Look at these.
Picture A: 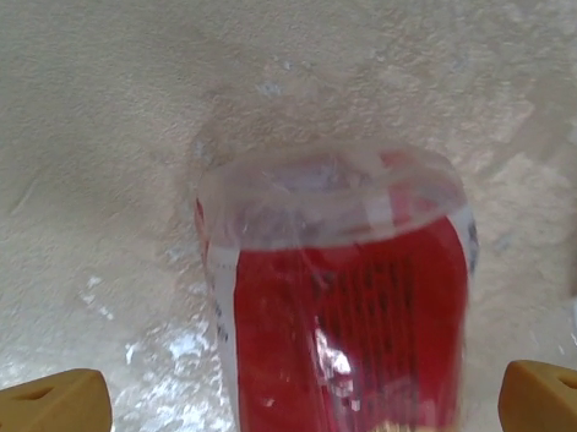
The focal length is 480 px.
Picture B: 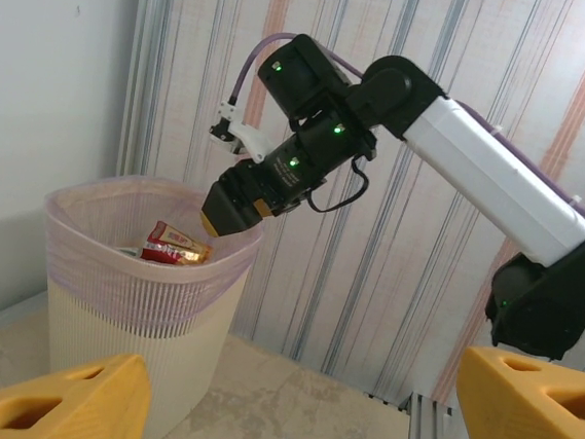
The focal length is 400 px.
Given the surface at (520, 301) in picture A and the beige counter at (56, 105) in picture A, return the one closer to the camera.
beige counter at (56, 105) in picture A
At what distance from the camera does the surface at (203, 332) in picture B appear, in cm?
52.5
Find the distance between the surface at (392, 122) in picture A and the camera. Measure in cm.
14.2
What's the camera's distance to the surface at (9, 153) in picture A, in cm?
11.8
